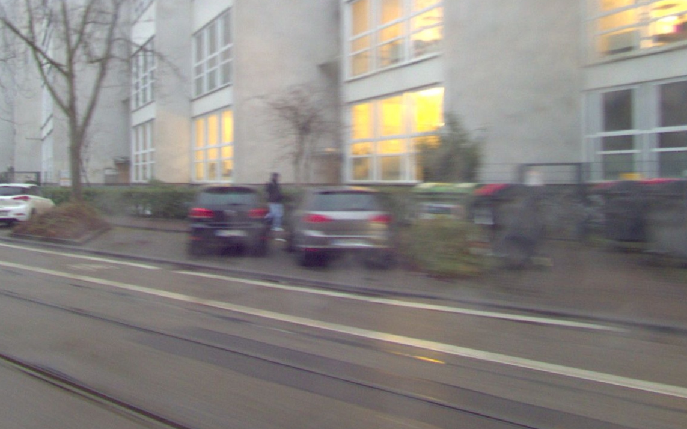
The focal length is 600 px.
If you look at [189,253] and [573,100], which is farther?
[573,100]

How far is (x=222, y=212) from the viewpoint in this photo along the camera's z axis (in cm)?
1185

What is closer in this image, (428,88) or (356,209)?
(356,209)

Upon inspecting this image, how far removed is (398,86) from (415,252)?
31.6 ft

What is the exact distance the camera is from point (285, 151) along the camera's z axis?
22976 millimetres

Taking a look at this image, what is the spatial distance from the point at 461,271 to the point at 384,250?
1.43 m

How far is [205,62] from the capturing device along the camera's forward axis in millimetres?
24907

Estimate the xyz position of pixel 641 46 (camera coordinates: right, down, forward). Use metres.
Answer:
(8.63, -4.85, 18.91)

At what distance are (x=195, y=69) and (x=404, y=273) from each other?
18969mm

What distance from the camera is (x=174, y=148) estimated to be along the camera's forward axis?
85.6 feet

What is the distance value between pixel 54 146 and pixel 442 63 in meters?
22.0

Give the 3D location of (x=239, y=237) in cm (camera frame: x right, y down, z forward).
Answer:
(-207, 44, 1184)

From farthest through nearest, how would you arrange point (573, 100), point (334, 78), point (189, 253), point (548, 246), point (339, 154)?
point (334, 78) → point (339, 154) → point (573, 100) → point (189, 253) → point (548, 246)

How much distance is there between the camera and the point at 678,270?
1058 centimetres

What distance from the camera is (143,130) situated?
94.3 feet

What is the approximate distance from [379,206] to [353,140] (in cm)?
1200

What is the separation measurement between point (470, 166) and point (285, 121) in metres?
9.15

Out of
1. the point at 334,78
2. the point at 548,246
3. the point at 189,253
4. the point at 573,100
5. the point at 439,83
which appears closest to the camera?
the point at 548,246

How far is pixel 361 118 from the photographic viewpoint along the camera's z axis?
2256 centimetres

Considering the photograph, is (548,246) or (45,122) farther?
(45,122)

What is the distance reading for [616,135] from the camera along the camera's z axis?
1976 cm

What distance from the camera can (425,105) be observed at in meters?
23.8

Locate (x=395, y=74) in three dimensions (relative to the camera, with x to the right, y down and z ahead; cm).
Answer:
(164, -441, 1969)
